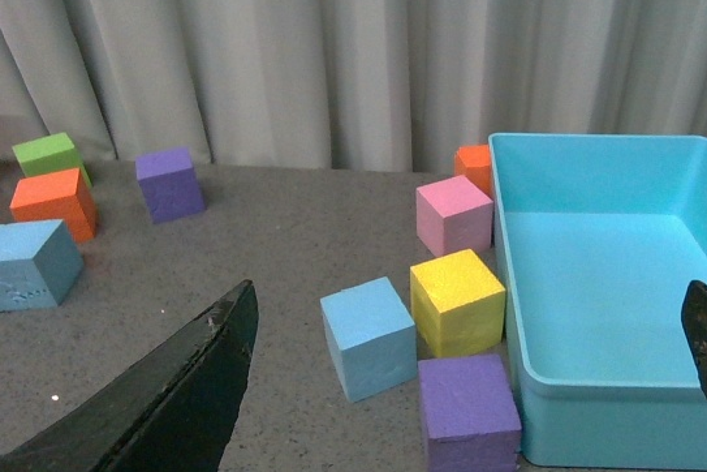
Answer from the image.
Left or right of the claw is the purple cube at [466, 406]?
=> Pretty sure it's right.
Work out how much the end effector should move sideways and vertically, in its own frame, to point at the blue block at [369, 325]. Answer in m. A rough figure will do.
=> Move 0.04 meters to the left and 0.22 meters down.
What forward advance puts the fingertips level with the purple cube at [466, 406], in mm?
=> 138 millimeters.
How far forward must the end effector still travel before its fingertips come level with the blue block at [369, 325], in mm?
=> Estimated 206 millimeters.
